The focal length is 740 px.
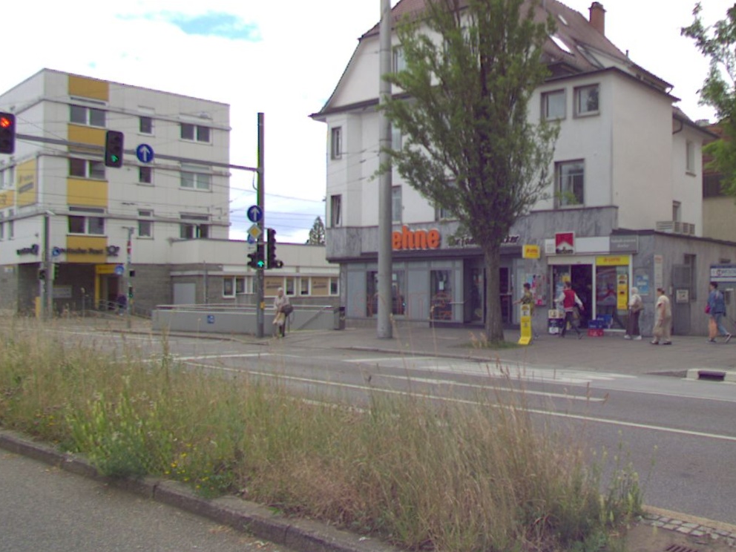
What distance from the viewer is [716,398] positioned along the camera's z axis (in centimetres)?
1042

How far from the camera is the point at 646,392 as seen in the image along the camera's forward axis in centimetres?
1127

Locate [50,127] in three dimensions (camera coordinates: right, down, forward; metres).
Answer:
(-19.24, -8.91, 48.63)

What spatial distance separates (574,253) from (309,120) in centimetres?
1527

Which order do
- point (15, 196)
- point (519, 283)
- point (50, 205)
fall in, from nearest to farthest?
point (519, 283)
point (50, 205)
point (15, 196)

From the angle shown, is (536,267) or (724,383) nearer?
(724,383)

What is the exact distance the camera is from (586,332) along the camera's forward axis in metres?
24.7

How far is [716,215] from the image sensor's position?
134 feet

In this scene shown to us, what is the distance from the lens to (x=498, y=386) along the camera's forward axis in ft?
39.5

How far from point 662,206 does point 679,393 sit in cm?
1629

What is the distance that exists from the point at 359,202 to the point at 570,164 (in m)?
11.2

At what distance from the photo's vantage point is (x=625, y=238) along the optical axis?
22.3 metres

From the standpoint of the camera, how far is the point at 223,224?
55.6 m

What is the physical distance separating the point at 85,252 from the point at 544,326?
114ft

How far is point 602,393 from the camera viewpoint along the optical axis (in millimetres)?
11049

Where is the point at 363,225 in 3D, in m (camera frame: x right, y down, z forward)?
(-0.11, -2.11, 32.40)

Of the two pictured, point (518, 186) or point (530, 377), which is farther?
point (518, 186)

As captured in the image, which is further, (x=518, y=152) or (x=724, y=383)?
(x=518, y=152)

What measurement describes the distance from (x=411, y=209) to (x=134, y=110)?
28553 mm

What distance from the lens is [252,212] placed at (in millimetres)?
26387

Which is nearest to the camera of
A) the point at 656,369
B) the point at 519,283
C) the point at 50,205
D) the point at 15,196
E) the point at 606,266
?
the point at 656,369

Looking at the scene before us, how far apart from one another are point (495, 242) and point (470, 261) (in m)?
7.48

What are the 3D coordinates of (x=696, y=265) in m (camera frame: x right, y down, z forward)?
(11.17, -0.35, 23.96)
